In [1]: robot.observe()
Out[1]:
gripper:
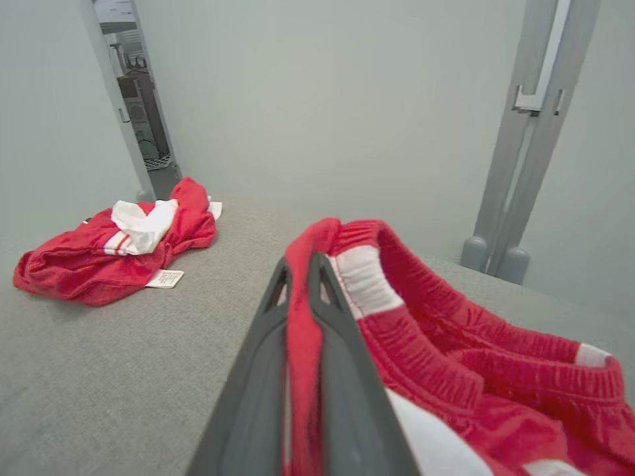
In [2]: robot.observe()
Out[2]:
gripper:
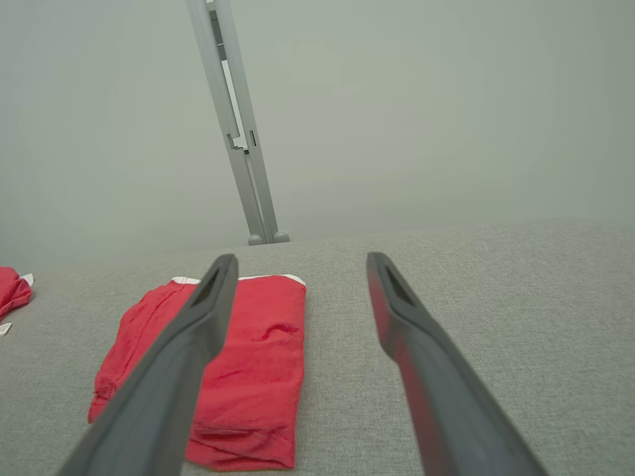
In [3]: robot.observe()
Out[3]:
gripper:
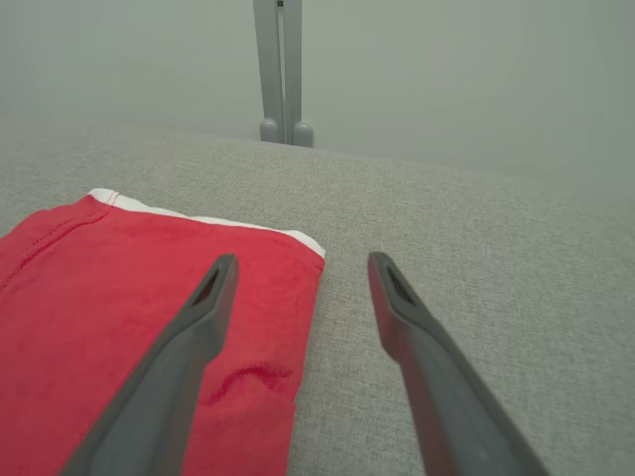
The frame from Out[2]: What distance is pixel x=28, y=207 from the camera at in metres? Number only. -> 0.833
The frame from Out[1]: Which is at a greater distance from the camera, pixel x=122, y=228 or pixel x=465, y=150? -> pixel x=465, y=150
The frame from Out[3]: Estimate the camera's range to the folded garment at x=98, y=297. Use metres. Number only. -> 0.139
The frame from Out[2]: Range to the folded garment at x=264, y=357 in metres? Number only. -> 0.252
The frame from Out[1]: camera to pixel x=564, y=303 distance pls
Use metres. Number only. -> 0.323
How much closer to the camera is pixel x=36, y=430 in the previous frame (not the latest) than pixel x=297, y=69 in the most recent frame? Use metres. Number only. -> 0.310
